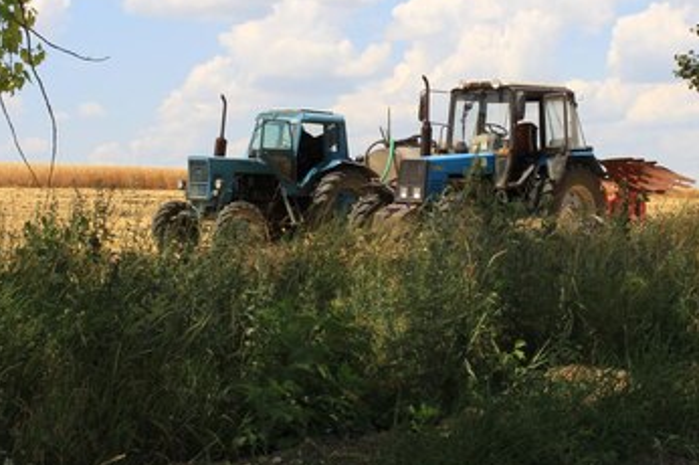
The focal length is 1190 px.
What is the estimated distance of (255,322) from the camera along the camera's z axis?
6.15 meters

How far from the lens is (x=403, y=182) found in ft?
50.2

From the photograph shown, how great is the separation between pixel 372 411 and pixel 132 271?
1.48m

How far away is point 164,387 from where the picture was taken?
5583 mm

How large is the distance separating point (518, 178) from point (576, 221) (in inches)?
235

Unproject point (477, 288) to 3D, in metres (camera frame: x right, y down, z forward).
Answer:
(0.79, 0.34, 7.27)

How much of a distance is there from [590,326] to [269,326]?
2598 mm

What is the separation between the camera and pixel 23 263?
21.1 feet

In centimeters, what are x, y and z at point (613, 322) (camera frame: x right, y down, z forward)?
(177, 60, 792)

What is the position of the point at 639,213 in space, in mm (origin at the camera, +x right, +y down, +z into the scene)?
(3914, -257, 15882)

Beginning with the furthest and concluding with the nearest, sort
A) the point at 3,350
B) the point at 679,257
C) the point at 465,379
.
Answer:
the point at 679,257 > the point at 465,379 > the point at 3,350

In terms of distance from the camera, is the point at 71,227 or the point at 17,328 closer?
the point at 17,328

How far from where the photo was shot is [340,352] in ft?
20.7

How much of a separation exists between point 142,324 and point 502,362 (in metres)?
2.10

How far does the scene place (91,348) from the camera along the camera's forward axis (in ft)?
18.7

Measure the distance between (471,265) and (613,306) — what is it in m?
1.19

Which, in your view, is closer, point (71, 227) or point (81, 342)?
point (81, 342)

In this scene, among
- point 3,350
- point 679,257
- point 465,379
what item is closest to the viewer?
point 3,350

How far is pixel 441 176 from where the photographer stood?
15121 mm

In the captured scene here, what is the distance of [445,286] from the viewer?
22.5ft

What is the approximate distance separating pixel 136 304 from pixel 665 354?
139 inches

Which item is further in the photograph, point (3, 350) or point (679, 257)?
point (679, 257)

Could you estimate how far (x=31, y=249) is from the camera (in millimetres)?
6464
